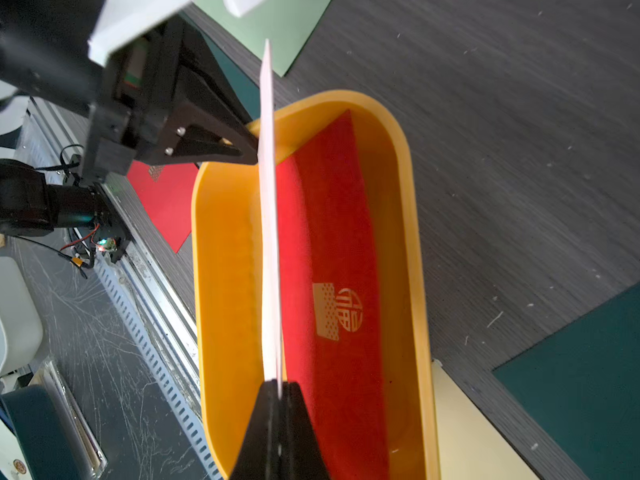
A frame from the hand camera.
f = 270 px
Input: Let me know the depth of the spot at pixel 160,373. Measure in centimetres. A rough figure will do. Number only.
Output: 39
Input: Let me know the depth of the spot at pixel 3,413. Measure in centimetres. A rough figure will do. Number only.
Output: 41
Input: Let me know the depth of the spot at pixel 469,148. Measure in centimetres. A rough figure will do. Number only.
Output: 23
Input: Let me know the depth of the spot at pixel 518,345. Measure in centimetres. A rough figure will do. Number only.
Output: 23
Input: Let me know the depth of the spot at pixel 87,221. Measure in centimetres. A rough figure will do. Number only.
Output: 40
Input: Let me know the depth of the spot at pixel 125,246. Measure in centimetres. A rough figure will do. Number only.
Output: 40
